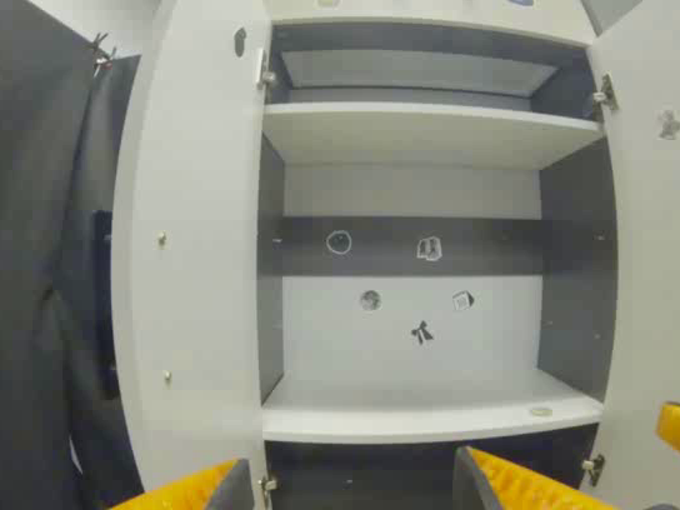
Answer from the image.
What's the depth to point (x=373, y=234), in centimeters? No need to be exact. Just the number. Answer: 75
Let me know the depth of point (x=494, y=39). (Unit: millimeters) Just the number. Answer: 568
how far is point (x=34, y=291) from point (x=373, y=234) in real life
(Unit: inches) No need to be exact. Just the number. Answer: 30
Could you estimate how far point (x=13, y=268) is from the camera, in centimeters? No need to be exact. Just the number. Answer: 69
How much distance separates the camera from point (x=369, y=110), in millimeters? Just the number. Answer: 537
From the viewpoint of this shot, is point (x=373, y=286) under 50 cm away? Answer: No.
